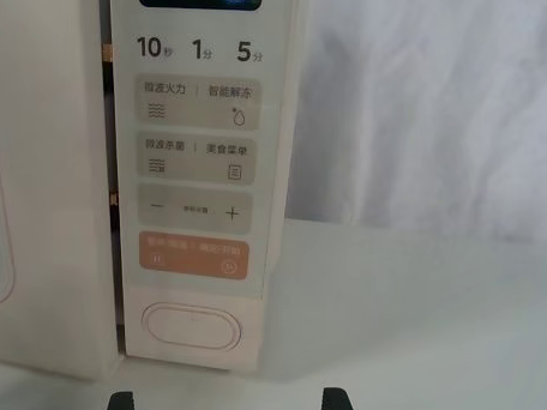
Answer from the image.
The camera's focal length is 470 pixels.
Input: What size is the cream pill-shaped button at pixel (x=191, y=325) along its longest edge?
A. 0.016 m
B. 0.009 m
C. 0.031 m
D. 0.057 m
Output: D.
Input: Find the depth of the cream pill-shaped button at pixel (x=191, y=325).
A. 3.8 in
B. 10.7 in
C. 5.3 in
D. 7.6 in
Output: B.
